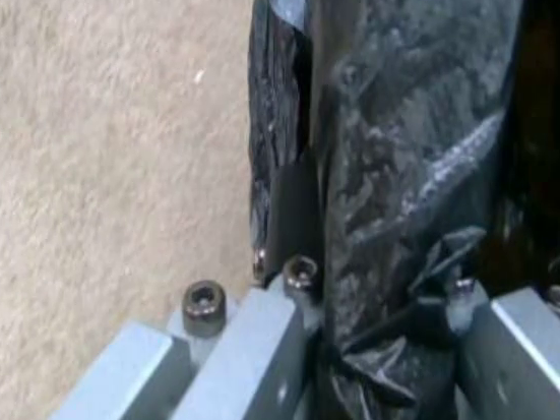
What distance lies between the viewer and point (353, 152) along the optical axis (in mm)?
103

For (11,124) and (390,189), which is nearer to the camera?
(390,189)

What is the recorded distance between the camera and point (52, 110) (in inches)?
15.31

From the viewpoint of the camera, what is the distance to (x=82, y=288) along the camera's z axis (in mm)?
379

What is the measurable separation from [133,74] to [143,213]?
8.1 centimetres

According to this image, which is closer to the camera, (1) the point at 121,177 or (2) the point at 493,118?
(2) the point at 493,118

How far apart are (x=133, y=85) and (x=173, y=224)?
0.284 ft

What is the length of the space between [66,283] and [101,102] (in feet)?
0.346

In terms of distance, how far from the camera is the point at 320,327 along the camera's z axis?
0.112 metres

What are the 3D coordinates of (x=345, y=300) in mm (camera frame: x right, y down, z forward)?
(14, 14, 107)

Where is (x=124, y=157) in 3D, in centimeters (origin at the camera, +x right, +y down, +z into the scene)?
(-11.7, -3.1, 37.8)

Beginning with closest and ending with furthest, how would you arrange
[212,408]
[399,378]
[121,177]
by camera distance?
1. [212,408]
2. [399,378]
3. [121,177]

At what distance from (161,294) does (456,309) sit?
29.4 centimetres

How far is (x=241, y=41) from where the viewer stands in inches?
14.45

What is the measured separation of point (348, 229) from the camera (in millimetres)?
106

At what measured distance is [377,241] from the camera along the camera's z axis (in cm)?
10.3

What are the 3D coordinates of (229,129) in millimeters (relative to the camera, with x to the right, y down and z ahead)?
(-37, -45, 366)

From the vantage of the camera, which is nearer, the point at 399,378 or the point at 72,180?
the point at 399,378

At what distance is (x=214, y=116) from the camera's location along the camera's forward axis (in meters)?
0.368

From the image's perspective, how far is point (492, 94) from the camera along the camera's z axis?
9.6 centimetres

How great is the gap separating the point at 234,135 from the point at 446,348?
0.902 feet

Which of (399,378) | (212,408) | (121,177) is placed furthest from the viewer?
(121,177)

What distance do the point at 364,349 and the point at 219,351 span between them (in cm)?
3.2
